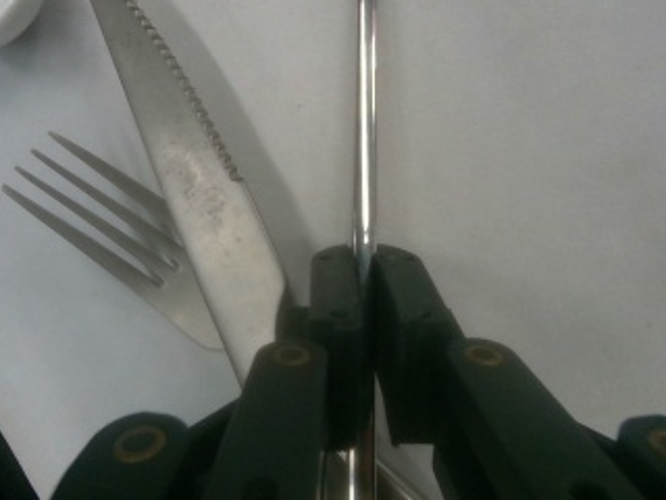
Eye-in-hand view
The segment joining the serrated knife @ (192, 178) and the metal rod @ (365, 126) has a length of 4 cm.
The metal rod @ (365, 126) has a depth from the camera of 11 cm.
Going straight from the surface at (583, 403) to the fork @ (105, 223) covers 13 cm.
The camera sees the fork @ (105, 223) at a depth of 12 cm.
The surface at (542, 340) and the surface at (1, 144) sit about 15 cm from each other.
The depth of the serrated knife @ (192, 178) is 10 cm.
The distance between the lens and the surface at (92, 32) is 12 cm.
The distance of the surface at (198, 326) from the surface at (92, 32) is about 9 cm.
